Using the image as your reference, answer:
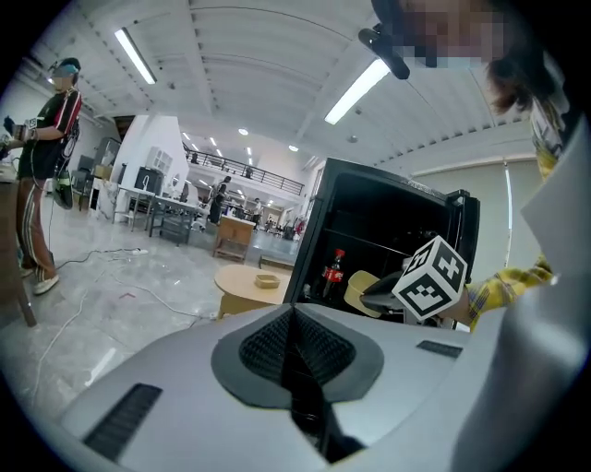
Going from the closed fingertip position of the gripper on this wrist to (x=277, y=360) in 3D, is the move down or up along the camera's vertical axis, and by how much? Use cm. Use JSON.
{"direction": "down", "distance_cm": 3.6}

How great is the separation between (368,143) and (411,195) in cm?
282.6

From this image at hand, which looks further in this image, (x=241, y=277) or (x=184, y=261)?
(x=184, y=261)

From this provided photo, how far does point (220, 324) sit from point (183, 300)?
4.573ft

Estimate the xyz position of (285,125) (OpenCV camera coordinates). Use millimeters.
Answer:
(-185, -2216, 2364)

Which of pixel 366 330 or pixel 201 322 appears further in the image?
pixel 201 322

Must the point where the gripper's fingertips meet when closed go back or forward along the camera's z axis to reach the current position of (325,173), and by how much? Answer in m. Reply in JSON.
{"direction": "forward", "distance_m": 0.200}

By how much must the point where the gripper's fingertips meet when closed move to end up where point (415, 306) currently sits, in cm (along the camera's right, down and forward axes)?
(14.7, 3.8, 2.6)

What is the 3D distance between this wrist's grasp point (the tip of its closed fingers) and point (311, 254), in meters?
0.207

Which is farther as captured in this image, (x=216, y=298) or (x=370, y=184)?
(x=216, y=298)

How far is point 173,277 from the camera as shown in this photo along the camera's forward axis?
118.5 cm

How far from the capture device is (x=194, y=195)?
8.356ft

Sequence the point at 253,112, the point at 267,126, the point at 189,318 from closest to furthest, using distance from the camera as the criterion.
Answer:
the point at 189,318, the point at 253,112, the point at 267,126

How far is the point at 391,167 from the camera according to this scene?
2403mm

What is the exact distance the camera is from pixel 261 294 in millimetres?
746

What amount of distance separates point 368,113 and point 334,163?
2328 mm

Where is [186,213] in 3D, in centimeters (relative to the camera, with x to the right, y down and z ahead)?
(-210.8, -44.0, 228.5)

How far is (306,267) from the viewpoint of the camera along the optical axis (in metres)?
0.318

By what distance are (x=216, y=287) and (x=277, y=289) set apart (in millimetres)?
972

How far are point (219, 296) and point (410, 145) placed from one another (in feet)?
11.880

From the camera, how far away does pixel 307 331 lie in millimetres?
87

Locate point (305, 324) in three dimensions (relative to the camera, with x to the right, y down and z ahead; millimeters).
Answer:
(7, 63, 90)

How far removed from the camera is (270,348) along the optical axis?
75 millimetres

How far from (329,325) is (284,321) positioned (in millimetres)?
36

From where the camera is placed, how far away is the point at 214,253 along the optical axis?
2.300 m

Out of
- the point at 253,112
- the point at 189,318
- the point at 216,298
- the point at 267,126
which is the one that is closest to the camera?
the point at 189,318

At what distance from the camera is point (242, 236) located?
2316 mm
